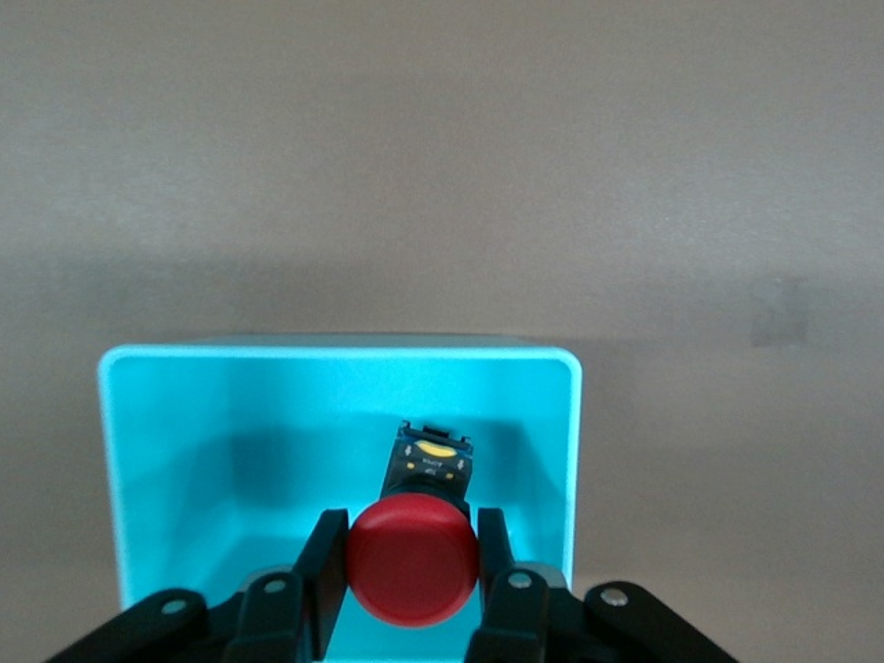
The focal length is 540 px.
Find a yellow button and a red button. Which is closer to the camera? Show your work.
Yellow button: at (444, 452), depth ≈ 17.5 cm
Red button: at (412, 551), depth ≈ 14.1 cm
Compare the depths: 14.1 < 17.5
Closer to the camera: red button
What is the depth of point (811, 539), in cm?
24.4
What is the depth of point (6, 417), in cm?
23.1
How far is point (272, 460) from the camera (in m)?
0.23
